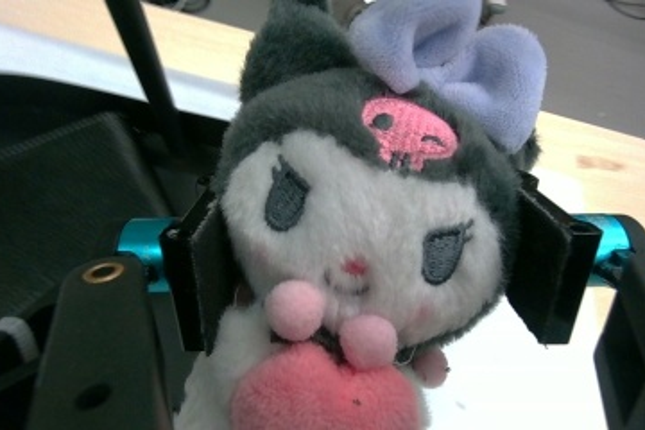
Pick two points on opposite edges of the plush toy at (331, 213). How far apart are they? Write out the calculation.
True size ~ 6.9 cm
Edges: (215, 196), (515, 242)
Size in the image = sqrt((515 - 215)**2 + (242 - 196)**2) = 304 px
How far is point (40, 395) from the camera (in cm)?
4.7
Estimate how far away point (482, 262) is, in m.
0.08
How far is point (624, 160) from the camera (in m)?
0.32
